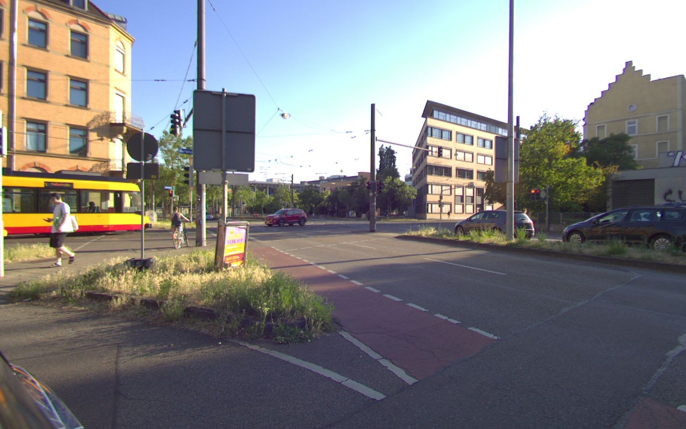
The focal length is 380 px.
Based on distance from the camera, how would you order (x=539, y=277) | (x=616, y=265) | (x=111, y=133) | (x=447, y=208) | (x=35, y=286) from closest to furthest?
1. (x=35, y=286)
2. (x=539, y=277)
3. (x=616, y=265)
4. (x=111, y=133)
5. (x=447, y=208)

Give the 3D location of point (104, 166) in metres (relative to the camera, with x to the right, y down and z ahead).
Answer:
(-17.81, -3.50, 28.07)

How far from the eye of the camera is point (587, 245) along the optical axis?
10.7 metres

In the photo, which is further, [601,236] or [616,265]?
[601,236]

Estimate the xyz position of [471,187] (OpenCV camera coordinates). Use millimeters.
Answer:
(22294, -4458, 64796)

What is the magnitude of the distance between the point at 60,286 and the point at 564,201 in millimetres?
31487

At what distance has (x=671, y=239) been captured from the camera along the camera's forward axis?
10.7 metres

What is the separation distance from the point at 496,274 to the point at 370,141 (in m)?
17.1

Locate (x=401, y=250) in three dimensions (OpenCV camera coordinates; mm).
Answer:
(1953, 1188, 12615)

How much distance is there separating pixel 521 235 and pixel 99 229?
841 inches

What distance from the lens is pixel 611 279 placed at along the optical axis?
23.9 feet

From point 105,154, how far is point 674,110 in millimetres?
67661

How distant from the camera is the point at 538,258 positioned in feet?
33.8

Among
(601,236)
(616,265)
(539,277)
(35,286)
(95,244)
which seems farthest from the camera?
(95,244)

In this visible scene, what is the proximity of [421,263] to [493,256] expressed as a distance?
2.49 meters

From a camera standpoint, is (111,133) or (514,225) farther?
(111,133)

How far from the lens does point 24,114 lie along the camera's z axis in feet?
80.7

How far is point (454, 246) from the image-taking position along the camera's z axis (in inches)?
540

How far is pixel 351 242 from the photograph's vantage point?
16.1 metres

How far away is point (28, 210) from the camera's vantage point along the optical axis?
18.7 meters

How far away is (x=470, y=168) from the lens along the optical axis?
257 feet

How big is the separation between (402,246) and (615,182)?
3016cm

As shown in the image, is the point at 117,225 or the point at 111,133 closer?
the point at 117,225
